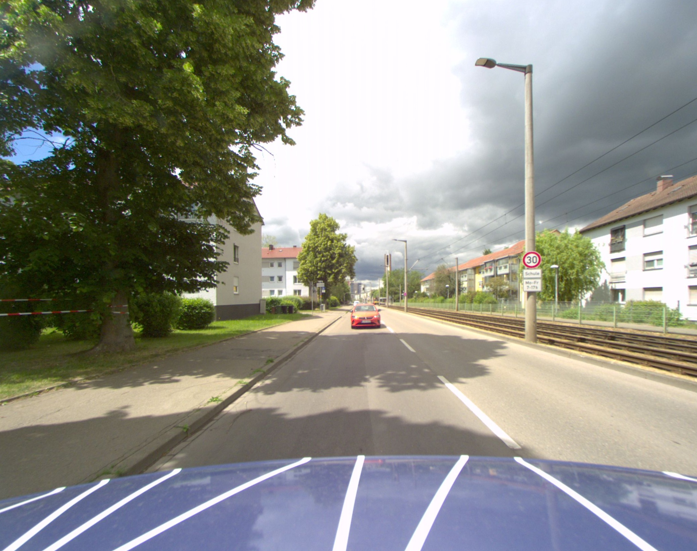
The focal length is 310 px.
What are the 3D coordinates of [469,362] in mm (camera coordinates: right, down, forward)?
(3244, 2334, 7880)

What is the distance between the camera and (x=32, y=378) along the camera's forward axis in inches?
247

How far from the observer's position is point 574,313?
2113cm

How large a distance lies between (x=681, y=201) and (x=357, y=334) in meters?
24.9

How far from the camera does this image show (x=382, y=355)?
30.5ft

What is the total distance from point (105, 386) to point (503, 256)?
54345 millimetres

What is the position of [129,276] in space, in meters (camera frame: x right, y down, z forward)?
(-5.57, 0.06, 8.11)

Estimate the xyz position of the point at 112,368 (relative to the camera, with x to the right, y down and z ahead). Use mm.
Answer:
(-5335, 2140, 7034)

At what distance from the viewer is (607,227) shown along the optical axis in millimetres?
28152

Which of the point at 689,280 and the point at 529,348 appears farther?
the point at 689,280

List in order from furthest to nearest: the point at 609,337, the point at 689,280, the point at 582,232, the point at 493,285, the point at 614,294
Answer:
1. the point at 493,285
2. the point at 582,232
3. the point at 614,294
4. the point at 689,280
5. the point at 609,337

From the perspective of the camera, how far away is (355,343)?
39.7ft

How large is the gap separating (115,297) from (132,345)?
1481 mm

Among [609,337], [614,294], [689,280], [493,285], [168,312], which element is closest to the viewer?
[168,312]

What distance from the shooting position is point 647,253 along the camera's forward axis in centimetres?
2379

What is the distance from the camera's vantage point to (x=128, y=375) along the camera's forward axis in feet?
21.8

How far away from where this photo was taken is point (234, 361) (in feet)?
27.1

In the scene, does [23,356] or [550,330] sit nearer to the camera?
[23,356]

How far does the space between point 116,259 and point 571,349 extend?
43.4 feet

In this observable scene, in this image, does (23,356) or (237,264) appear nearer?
(23,356)

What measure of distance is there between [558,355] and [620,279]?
26.4 m

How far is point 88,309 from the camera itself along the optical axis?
305 inches

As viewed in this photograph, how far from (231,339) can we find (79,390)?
22.1 ft
